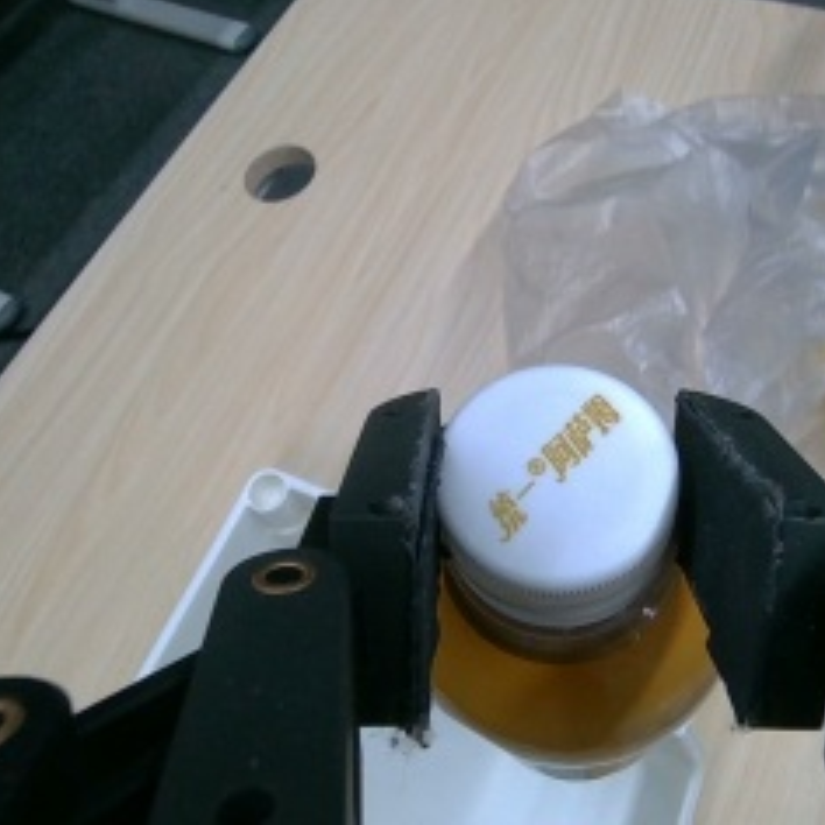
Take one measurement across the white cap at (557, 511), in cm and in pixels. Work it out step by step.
Actual span ~ 3.2 cm
Opposite edges: (557, 368), (557, 627)
Span in pixels = 627 - 368 = 259 px
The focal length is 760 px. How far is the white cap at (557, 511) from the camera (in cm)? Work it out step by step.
Depth = focal length * actual span / span in pixels = 760 * 3.2 / 259 = 9.4 cm
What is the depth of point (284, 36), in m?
0.565
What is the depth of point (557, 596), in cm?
8.8
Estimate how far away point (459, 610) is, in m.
0.105
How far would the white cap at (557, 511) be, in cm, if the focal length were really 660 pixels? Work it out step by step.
Depth = focal length * actual span / span in pixels = 660 * 3.2 / 259 = 8.2 cm
